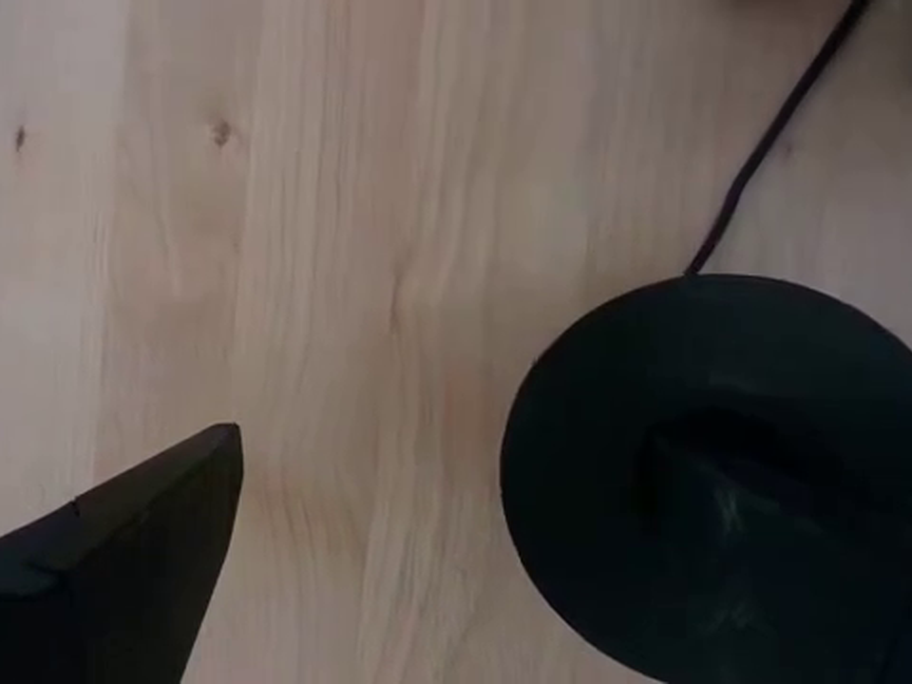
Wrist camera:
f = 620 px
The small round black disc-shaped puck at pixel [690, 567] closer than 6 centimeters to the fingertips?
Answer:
yep
